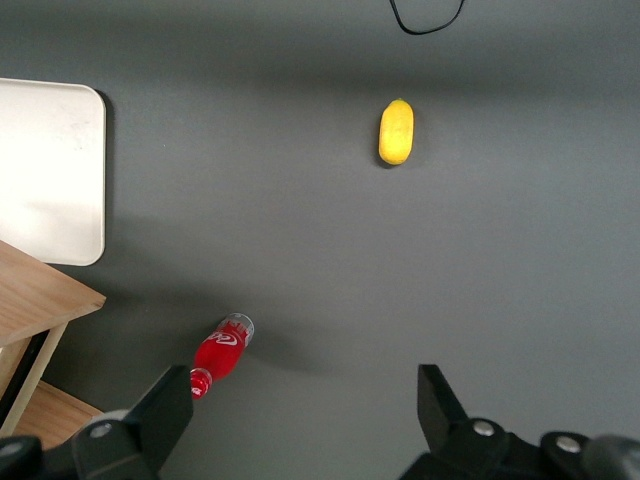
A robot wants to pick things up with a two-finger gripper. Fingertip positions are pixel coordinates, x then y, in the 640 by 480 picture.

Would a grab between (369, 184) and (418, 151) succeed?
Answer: No

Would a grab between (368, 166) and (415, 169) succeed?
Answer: No

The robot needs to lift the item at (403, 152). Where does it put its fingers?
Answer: [[371, 132], [416, 133]]

